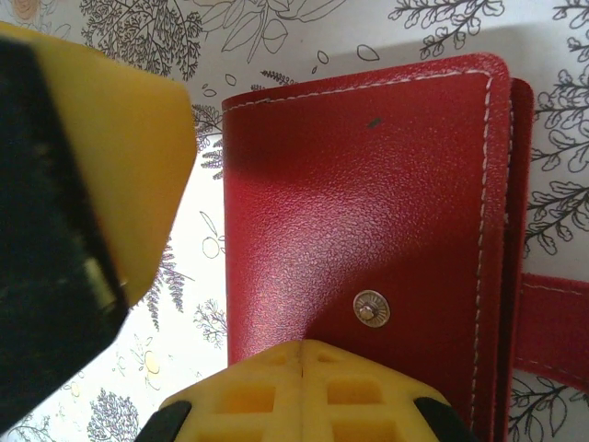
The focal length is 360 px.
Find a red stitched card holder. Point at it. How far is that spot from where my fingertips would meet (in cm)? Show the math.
Where the fingertips would meet: pixel (301, 357), depth ~ 9.3 cm
Red stitched card holder: pixel (366, 179), depth ~ 7.7 cm
Ahead = object depth - fingertip depth = 7.7 - 9.3 = -1.6 cm
Right of the fingertips ~ 1.4 cm
Down from the fingertips ~ -4.5 cm
Distance = sqrt(ahead**2 + right**2 + down**2) = sqrt((-1.6)**2 + 1.4**2 + (-4.5)**2) = 5.0 cm
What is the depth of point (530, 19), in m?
0.07
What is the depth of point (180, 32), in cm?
12.9
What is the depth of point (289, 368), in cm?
7.4
